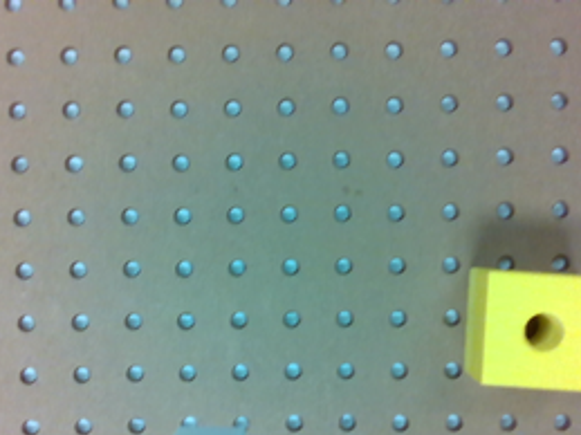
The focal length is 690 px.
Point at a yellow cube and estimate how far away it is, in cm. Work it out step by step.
Pixel: (537, 324)
Endpoints: (530, 385), (539, 274)
Size in the image = √((539 - 530)² + (385 - 274)²) = 111 px
True size ≈ 4.8 cm
Distance from the camera = focal length · true size / size in the image = 690 · 4.8 / 111 = 29.8 cm
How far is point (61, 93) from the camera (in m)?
0.325
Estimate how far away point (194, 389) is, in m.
0.330
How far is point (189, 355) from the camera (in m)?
0.329
